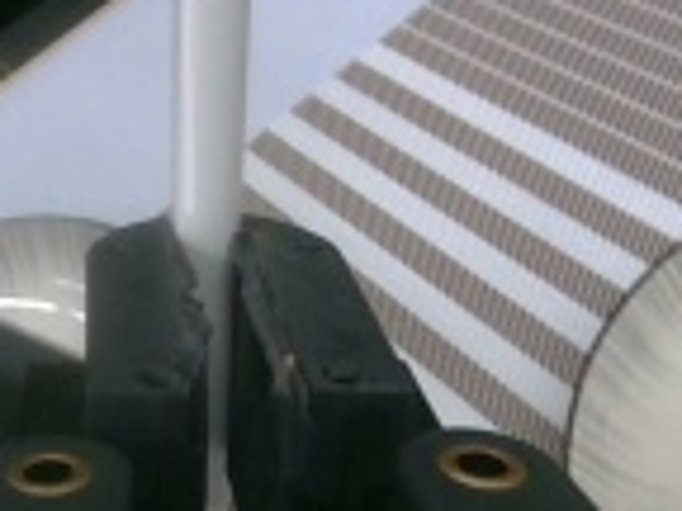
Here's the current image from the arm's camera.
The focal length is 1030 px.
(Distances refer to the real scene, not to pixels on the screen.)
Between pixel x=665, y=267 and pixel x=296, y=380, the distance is 0.228 metres.
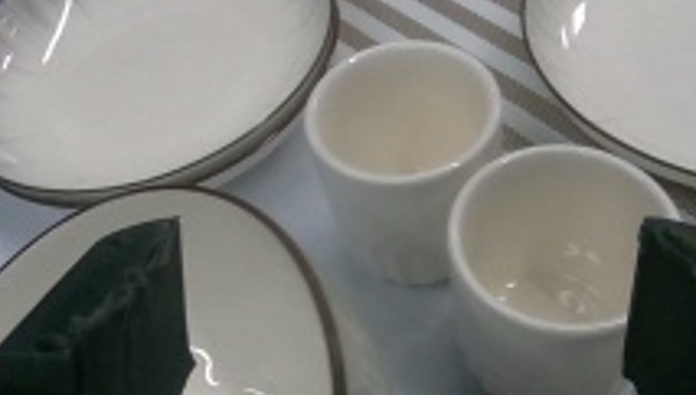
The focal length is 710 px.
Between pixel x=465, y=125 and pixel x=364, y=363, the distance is 0.145 metres.
